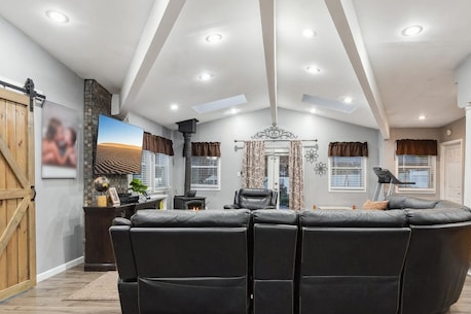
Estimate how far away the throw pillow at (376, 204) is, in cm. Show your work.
Opposite edges: (363, 204), (387, 205)
Real span: about 34.4 cm
Span in the image = sqrt((387 - 363)^2 + (205 - 204)^2) = 24 px
Focal length: about 330 px
Depth = focal length * real span / span in the image = 330 * 34.4 / 24 = 473.0 cm
